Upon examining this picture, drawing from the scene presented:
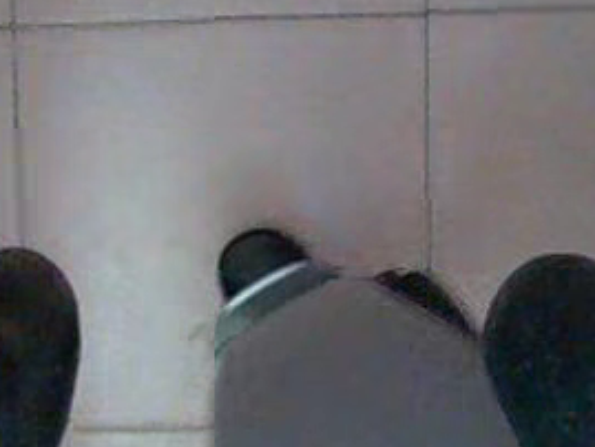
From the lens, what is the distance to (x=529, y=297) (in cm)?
9.9

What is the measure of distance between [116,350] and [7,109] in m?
0.19

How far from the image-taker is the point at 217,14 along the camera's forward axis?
2.005ft

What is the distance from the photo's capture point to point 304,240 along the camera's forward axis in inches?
24.58

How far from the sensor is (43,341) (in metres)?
0.09

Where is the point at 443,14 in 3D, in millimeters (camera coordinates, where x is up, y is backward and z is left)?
(142, -617, -97)

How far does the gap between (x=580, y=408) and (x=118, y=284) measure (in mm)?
561

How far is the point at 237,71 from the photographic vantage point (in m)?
0.62

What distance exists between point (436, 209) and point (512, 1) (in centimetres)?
15.0

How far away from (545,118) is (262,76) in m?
0.20

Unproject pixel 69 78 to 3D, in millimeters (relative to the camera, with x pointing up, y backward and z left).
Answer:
(101, -609, 159)

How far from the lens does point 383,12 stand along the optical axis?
24.22 inches

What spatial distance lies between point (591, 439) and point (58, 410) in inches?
2.03

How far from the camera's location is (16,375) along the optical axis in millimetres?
75

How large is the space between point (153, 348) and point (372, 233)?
0.572 feet

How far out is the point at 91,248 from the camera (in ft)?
2.03

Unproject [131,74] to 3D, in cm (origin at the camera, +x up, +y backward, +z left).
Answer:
(10.4, -61.1, 11.6)

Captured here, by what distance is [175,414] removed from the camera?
63.4cm
